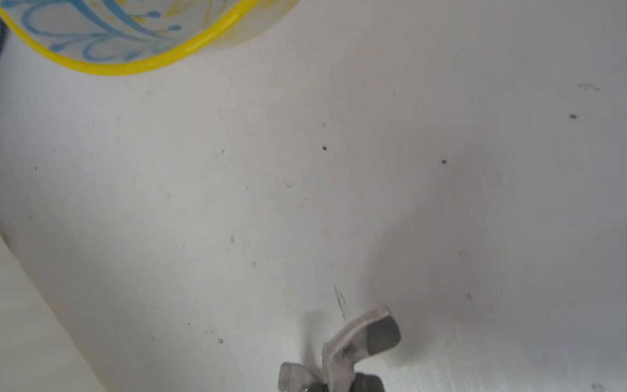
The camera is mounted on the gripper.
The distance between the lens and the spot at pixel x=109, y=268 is 0.15 m.
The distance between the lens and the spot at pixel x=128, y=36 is 0.10 m.
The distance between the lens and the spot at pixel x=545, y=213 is 0.10 m.
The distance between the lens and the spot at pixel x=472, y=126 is 0.11 m.
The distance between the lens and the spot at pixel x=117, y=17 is 0.11 m.
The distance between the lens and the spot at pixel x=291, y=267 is 0.13 m.
